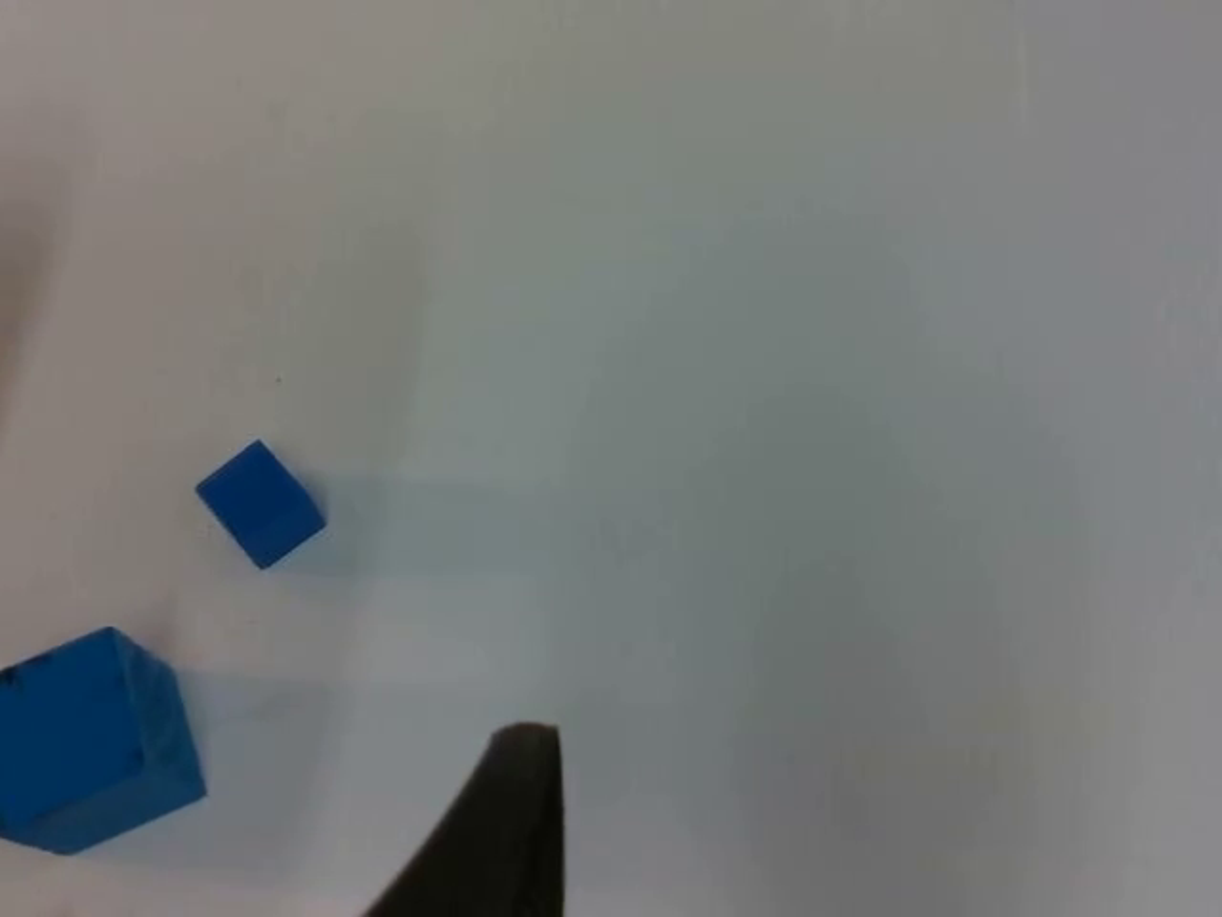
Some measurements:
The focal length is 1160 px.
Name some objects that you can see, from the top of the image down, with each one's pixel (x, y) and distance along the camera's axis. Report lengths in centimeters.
1. blue cube: [252, 495], 41.5 cm
2. blue cube: [96, 742], 35.9 cm

